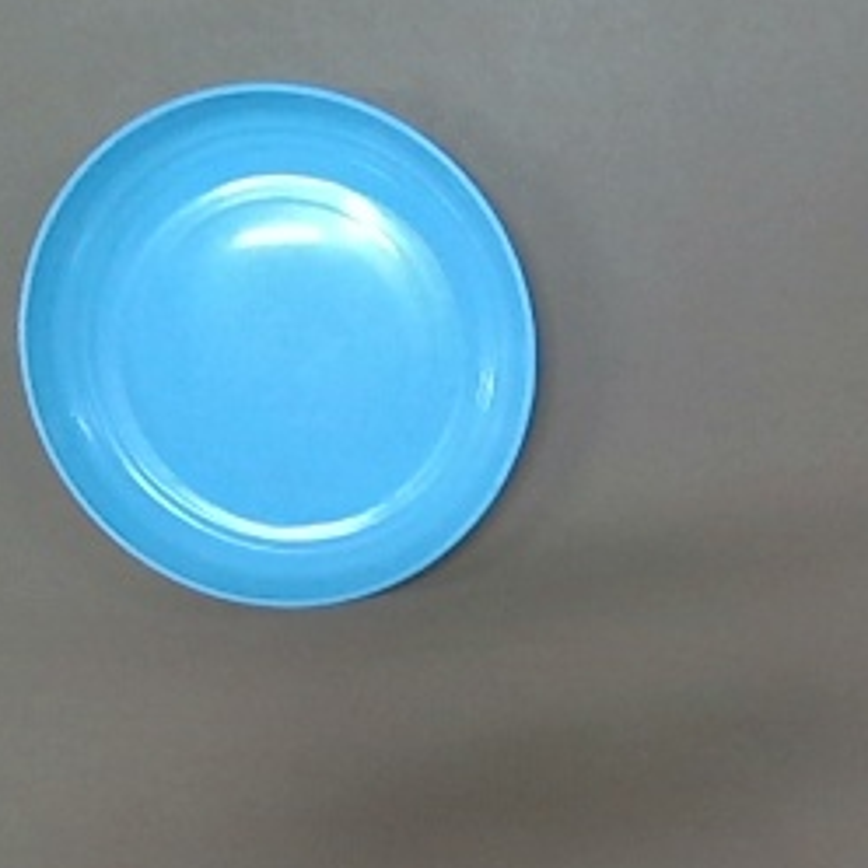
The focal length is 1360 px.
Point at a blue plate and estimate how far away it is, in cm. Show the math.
Position in the image: (274, 299)
Opposite edges: (278, 85), (278, 603)
Span in pixels = 603 - 85 = 518 px
Physical span: about 19.7 cm
Depth = focal length * physical span / span in pixels = 1360 * 19.7 / 518 = 51.7 cm
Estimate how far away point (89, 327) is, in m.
0.527
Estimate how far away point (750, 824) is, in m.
0.596
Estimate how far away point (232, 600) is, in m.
0.569
